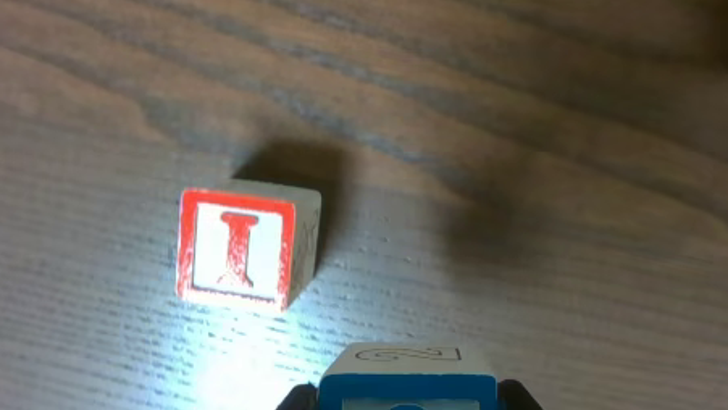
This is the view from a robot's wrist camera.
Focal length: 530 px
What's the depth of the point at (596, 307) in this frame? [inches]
6.0 inches
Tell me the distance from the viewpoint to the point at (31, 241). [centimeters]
17.5 centimeters
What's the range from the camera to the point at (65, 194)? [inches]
6.7 inches
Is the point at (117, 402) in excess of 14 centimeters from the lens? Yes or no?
yes
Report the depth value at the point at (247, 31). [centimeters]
15.8 centimeters
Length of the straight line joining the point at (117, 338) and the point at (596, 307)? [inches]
6.1 inches
